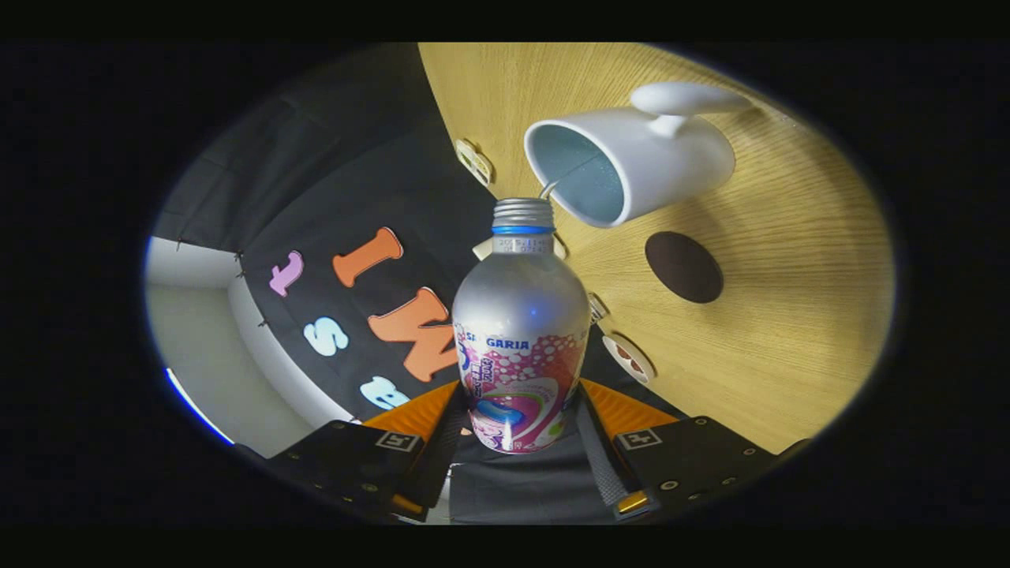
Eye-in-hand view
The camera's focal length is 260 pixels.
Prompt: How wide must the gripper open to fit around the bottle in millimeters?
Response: Roughly 57 millimetres.

